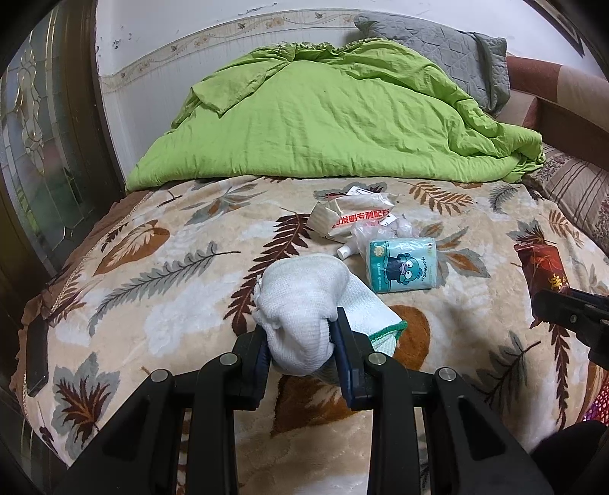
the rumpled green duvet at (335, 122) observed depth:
52.2 cm
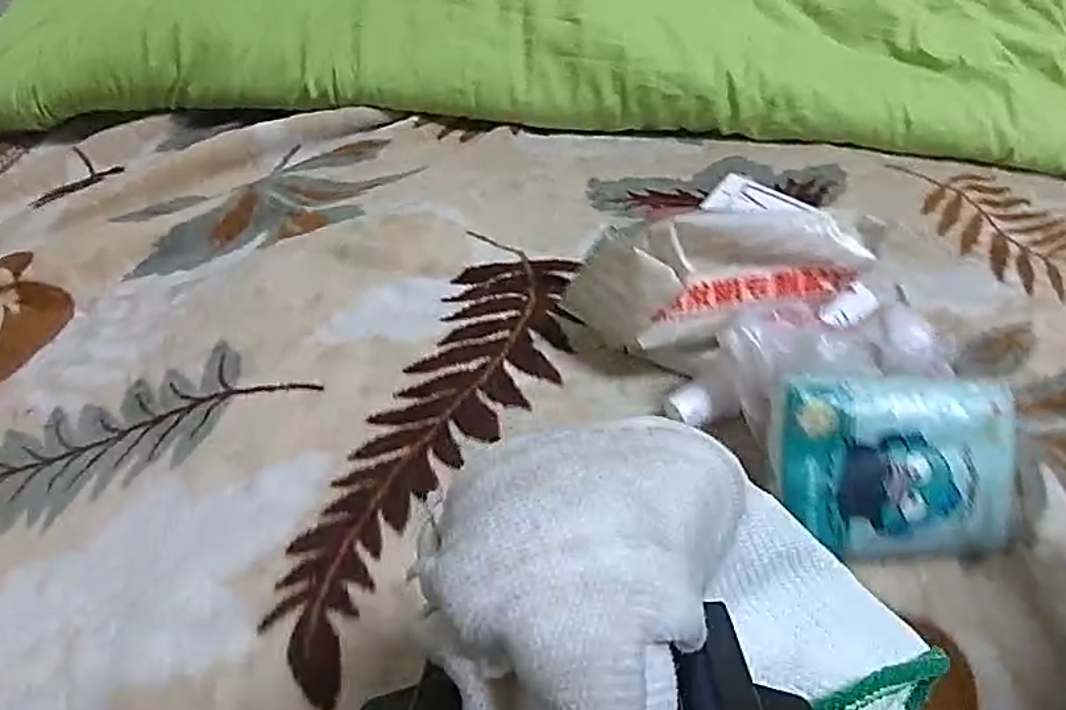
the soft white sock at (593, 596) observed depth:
8.6 cm
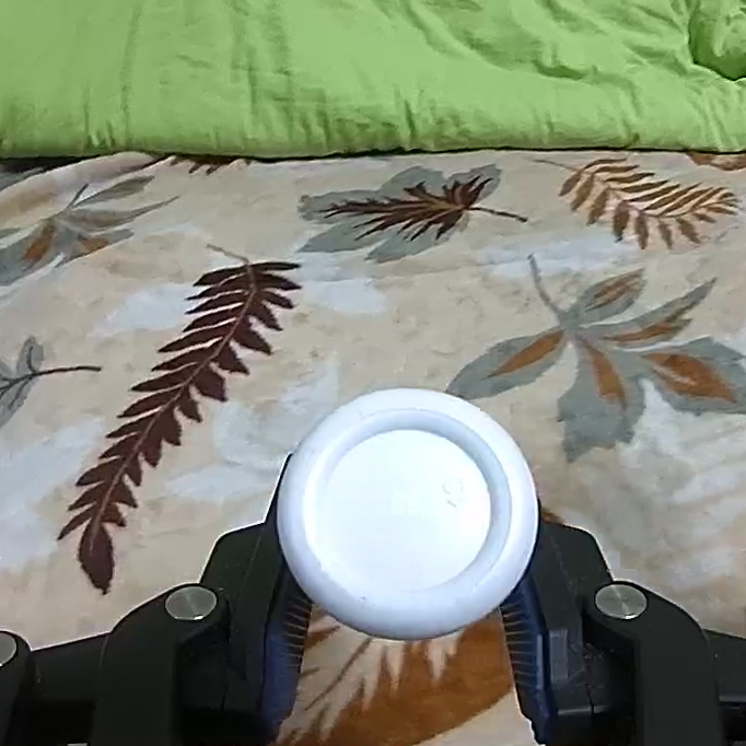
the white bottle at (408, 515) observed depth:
7.2 cm
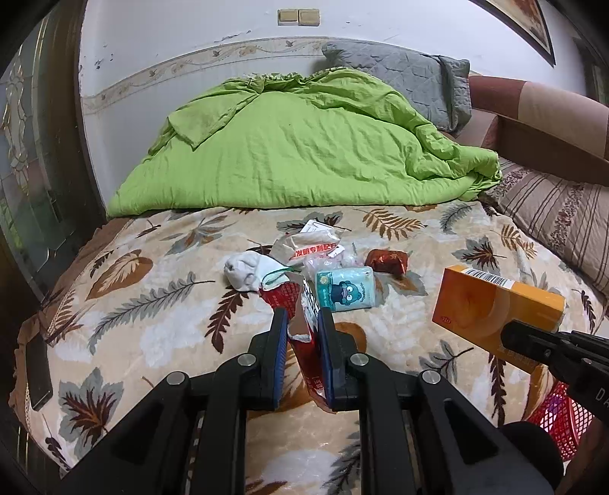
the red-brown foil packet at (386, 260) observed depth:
35.4 cm
